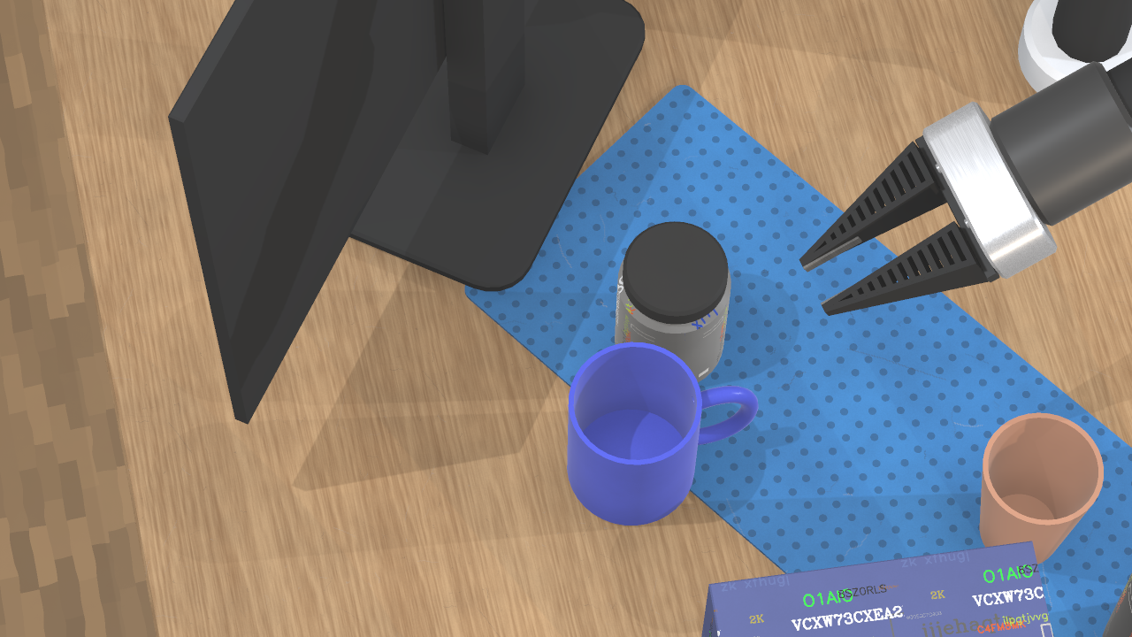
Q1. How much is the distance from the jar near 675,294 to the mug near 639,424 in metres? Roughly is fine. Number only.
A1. 0.1

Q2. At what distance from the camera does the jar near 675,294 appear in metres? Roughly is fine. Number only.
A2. 1.8

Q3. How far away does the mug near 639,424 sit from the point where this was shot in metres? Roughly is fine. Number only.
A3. 1.9

